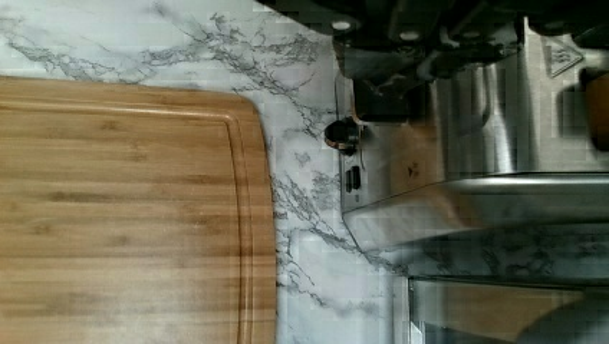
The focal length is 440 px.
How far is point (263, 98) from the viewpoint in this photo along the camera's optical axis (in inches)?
14.39

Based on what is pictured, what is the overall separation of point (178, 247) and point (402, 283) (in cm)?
15.8

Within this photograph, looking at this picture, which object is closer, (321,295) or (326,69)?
(321,295)

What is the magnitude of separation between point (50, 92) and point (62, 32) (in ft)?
0.19

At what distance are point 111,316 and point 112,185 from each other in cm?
8.7

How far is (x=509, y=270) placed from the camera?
1.252ft

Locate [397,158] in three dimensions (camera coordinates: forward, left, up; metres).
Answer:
(0.241, -0.047, 0.005)

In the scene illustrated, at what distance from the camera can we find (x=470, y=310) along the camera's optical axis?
24.8 cm

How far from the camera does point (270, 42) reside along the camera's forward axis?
1.237 ft

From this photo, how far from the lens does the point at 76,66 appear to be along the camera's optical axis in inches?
13.35

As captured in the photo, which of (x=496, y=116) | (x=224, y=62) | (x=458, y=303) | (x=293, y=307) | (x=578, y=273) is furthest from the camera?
(x=578, y=273)

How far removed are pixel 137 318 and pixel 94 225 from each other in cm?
6.9

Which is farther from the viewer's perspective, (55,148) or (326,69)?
(326,69)

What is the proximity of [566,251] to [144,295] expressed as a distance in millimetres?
354

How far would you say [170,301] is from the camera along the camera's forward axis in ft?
0.99

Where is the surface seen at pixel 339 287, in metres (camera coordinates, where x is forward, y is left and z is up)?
(0.348, -0.022, -0.094)

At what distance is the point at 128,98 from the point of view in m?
0.32

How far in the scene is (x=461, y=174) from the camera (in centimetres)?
20.3

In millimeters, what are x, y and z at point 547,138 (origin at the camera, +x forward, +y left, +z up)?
(195, -104, 13)

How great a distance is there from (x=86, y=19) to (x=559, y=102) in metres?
0.34

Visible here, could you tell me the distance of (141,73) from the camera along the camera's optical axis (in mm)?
348

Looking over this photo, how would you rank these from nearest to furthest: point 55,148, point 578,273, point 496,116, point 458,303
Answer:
point 496,116, point 458,303, point 55,148, point 578,273

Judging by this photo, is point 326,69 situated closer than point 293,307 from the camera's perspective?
No
